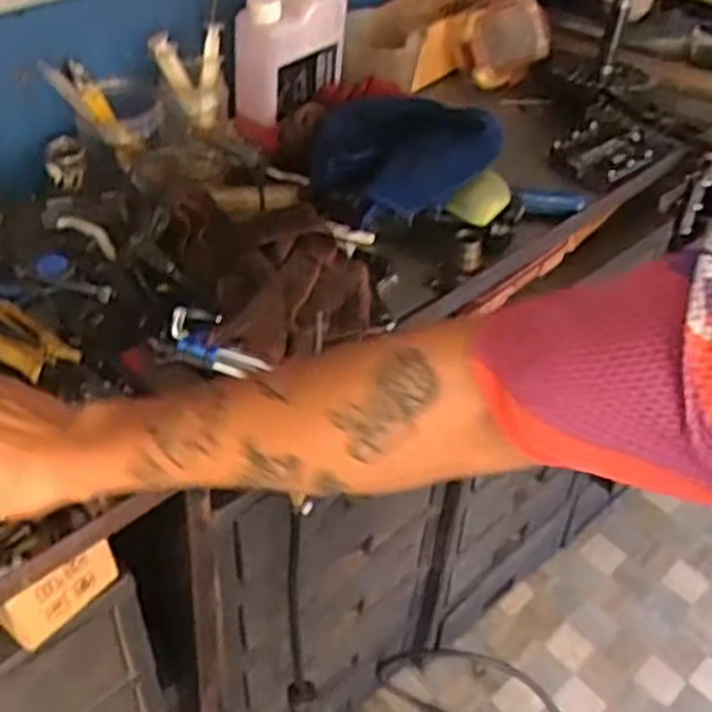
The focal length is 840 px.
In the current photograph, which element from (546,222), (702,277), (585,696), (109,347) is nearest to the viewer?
(702,277)

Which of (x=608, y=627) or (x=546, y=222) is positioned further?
(x=608, y=627)

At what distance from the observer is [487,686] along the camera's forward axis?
147.5 centimetres

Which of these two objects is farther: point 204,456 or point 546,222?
point 546,222

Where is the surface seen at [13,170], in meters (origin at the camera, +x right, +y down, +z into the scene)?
(-0.355, -0.192, 0.838)

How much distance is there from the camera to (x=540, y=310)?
377 millimetres

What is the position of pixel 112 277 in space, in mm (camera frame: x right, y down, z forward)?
(-232, -75, 784)

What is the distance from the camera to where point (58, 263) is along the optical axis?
2.647 ft

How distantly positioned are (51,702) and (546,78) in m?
0.900

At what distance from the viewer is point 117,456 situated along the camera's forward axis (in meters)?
0.487

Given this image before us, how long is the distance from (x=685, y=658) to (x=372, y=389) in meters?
1.370

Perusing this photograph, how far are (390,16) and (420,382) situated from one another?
77.9 centimetres

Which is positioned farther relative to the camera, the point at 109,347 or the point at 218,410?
the point at 109,347

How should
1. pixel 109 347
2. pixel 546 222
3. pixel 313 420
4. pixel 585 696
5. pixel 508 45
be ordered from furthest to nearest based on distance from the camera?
pixel 585 696, pixel 508 45, pixel 546 222, pixel 109 347, pixel 313 420

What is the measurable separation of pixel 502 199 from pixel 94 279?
407mm

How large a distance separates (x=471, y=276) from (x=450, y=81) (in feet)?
1.336

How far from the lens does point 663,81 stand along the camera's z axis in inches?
42.68

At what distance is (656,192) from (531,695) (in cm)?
82.4

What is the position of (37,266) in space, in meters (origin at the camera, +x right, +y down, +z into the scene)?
(-0.313, -0.088, 0.804)

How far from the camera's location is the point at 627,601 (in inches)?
62.33

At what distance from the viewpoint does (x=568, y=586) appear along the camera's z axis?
1.631 meters

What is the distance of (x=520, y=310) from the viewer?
0.384m

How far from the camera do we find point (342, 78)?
99.5cm
